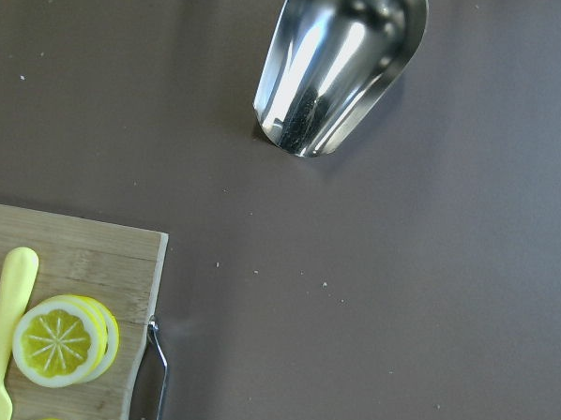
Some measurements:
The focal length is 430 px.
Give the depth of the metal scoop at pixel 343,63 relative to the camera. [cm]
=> Looks like 31.3 cm.
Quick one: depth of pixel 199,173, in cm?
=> That's 32.9 cm.
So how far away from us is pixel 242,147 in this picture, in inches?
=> Depth: 13.0 in.
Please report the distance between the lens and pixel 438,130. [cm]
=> 33.2 cm or so.
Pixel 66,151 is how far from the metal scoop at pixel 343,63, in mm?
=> Looks like 217 mm.
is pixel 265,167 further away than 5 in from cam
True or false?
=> true
